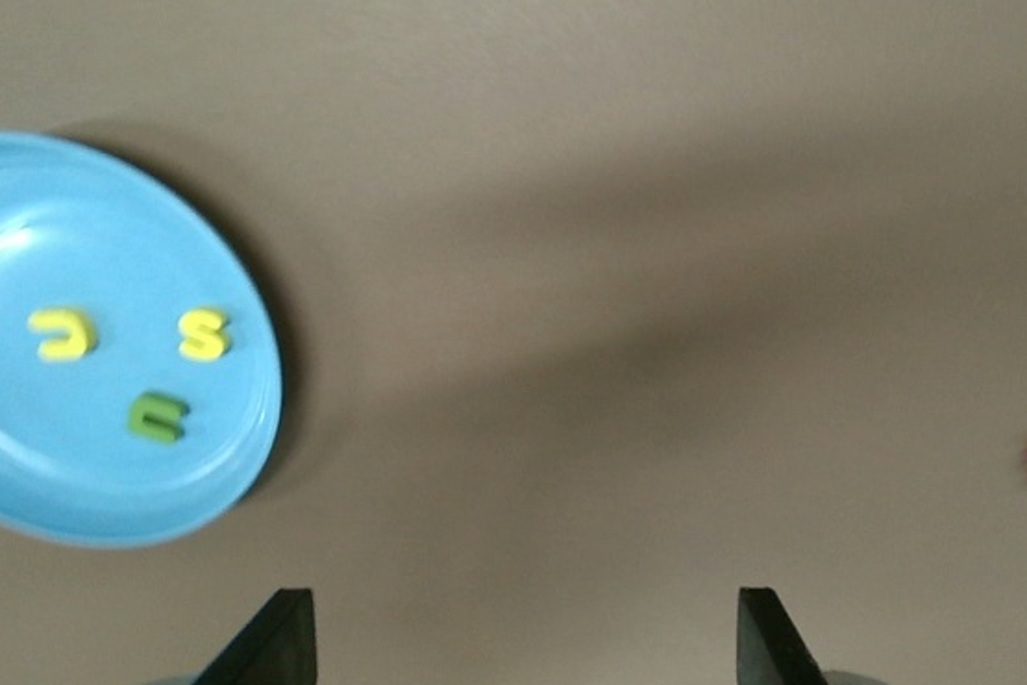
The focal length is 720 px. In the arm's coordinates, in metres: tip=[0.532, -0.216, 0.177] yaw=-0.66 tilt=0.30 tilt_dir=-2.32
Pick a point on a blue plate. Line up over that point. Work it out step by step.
Blue plate: at (80, 232)
Spot straight below the gripper: (561, 318)
Offset right in the picture ≈ -0.214 m
Offset up in the picture ≈ 0.045 m
Picture right, in the arm's axes = (cos(yaw), sin(yaw)) = (cos(-0.66), sin(-0.66)) = (0.790, -0.613)
Picture up, in the arm's axes = (-sin(yaw), cos(yaw)) = (0.613, 0.790)
Move = offset right × picture right + offset up × picture up = -0.214 × (0.790, -0.613) + 0.045 × (0.613, 0.790) = (-0.141, 0.167) m
Target = tip + move = (0.532, -0.216) + (-0.141, 0.167) = (0.391, -0.049) m
Distance to move = √((-0.141)² + 0.167²) = 0.219 m
Lined up to begin with (within 0.02 m)? 0.219 ≥ 0.02, so no
